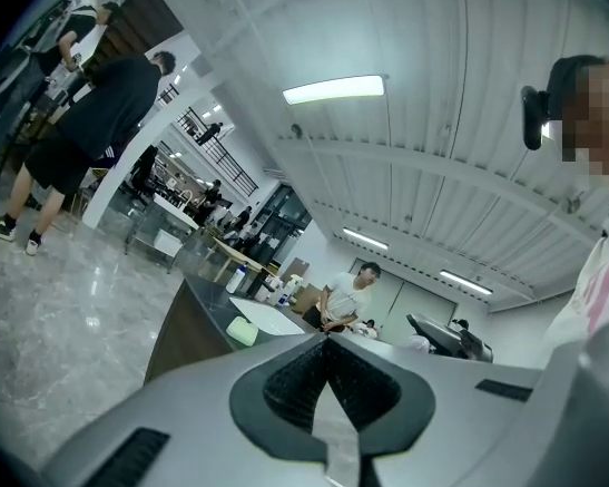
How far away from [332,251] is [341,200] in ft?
6.850

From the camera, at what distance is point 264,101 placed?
221.0cm

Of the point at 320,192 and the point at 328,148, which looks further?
the point at 320,192

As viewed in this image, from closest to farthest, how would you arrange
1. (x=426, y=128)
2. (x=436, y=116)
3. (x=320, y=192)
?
(x=436, y=116)
(x=426, y=128)
(x=320, y=192)

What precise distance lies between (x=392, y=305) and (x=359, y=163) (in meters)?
3.903

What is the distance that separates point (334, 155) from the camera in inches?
98.74

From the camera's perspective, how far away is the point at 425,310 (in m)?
3.754

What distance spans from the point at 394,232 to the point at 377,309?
7.846 feet

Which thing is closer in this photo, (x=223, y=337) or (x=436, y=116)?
(x=223, y=337)

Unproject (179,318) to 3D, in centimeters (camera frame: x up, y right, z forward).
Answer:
(-28.1, -49.0, 55.3)

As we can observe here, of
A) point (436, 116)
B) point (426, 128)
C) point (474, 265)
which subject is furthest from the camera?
point (474, 265)

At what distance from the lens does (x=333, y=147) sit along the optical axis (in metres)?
2.180

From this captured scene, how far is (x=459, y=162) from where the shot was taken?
1.265m

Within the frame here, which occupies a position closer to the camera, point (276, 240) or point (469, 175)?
point (469, 175)

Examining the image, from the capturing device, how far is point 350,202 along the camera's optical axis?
3.441 meters

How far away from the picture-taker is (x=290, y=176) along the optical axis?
346.7cm

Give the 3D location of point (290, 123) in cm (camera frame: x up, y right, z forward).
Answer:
(191.4, -27.0, 238.8)

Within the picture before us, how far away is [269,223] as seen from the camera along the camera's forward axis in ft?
19.215

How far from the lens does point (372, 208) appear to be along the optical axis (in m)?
3.140

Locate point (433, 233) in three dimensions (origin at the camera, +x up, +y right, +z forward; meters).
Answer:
(0.197, 2.276, 2.480)

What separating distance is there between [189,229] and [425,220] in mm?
3618

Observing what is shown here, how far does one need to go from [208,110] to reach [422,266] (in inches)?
362.62

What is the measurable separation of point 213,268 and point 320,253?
10.802 ft
